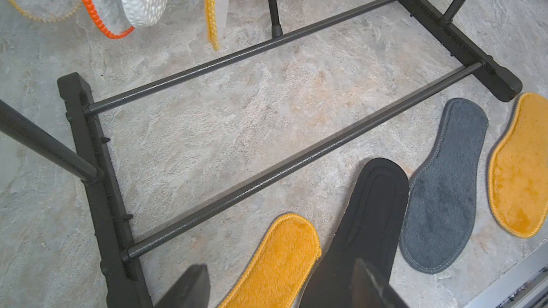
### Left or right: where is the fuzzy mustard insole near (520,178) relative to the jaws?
Right

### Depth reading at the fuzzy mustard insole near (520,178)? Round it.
34 centimetres

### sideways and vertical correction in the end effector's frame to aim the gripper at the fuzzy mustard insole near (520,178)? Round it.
Right 32 centimetres, down 12 centimetres

